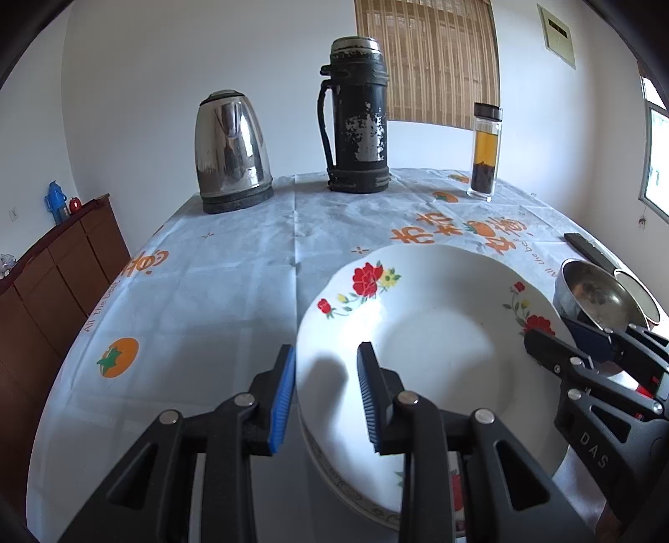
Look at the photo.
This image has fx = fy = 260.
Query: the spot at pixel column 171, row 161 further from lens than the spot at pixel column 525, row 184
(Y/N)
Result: N
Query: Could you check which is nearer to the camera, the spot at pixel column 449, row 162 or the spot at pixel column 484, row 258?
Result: spot at pixel column 484, row 258
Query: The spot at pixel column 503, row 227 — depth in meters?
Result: 0.35
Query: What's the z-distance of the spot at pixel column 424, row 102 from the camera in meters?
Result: 1.38
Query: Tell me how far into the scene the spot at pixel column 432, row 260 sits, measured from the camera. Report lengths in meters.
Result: 0.18
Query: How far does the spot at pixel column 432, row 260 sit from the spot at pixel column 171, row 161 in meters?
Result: 1.97
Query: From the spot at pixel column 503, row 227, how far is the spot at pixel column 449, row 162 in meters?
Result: 1.68
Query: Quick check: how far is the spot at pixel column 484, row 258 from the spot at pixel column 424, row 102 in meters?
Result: 1.86
